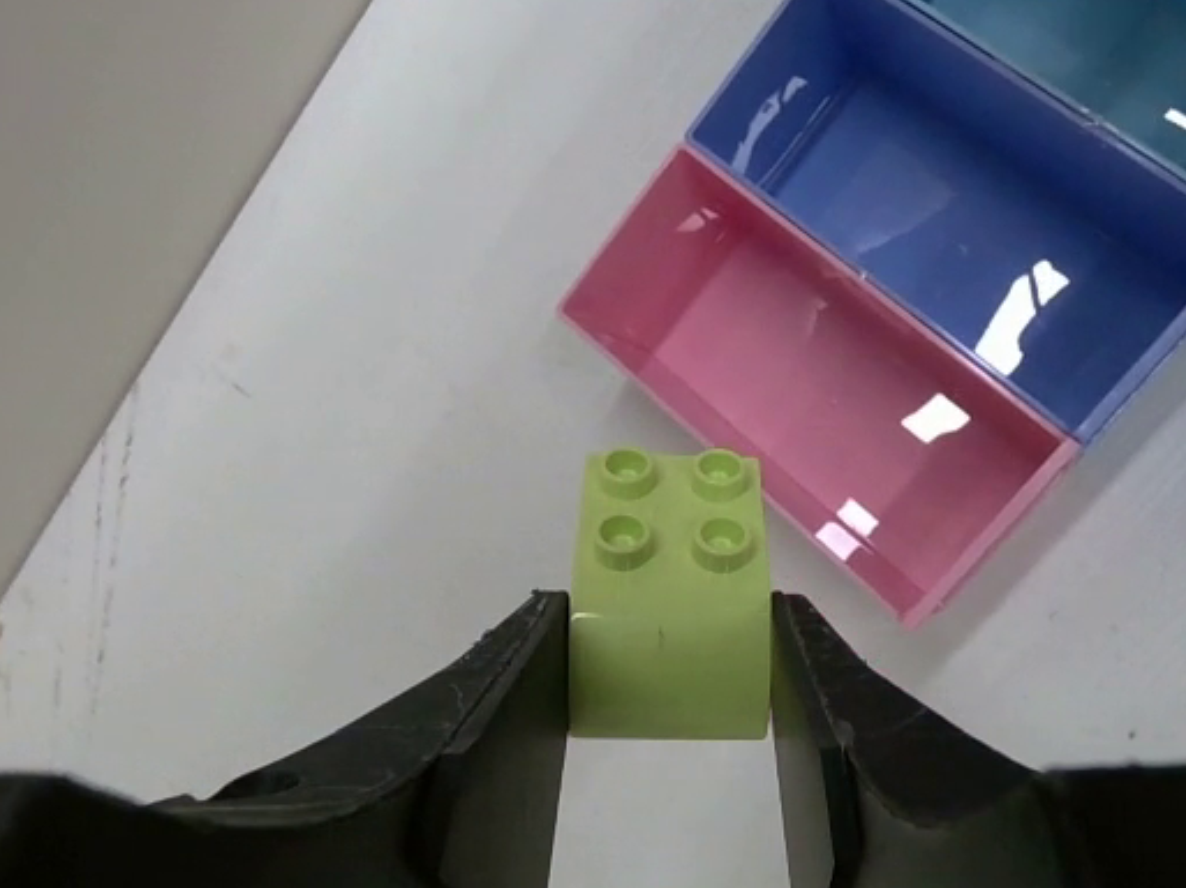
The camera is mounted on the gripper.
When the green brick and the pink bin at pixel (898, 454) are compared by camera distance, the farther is the pink bin.
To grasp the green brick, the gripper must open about 3 centimeters.
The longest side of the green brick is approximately 5 centimeters.
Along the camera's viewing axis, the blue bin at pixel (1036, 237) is 33 centimeters out.
